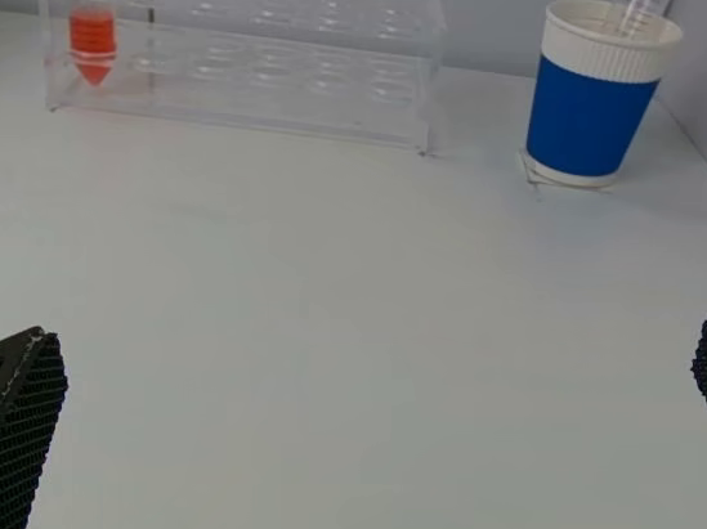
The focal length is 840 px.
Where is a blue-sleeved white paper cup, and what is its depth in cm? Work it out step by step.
Location: (598, 66)
Endpoints: (589, 185), (612, 35)
Size in the image = sqrt((612 - 589)^2 + (185 - 35)^2) = 152 px
Physical size ≈ 8.7 cm
Depth = focal length * physical size / size in the image = 840 * 8.7 / 152 = 48.1 cm
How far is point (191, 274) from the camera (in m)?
0.385
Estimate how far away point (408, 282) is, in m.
0.401
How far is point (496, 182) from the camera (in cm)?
49.7
